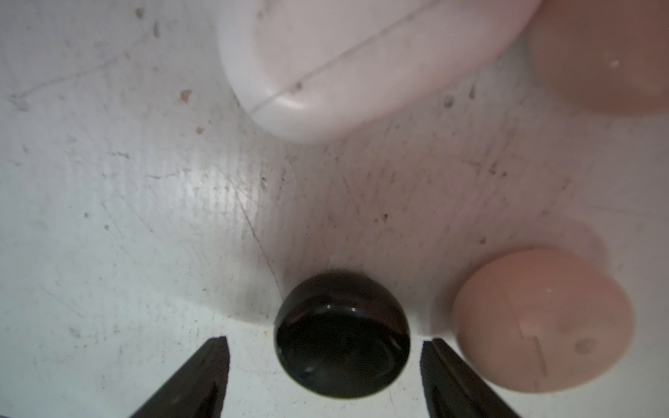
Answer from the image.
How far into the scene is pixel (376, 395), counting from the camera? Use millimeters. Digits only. 124
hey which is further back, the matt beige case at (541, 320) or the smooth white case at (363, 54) matt beige case
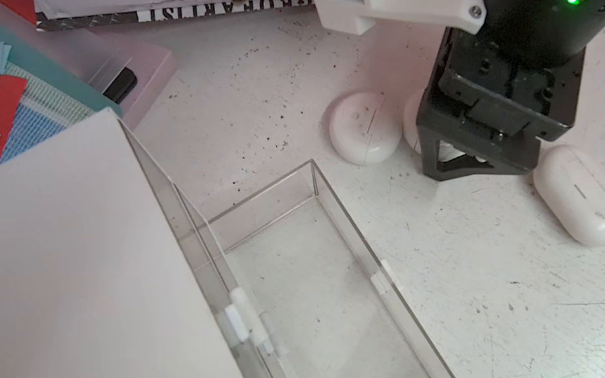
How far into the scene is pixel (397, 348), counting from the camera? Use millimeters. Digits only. 249
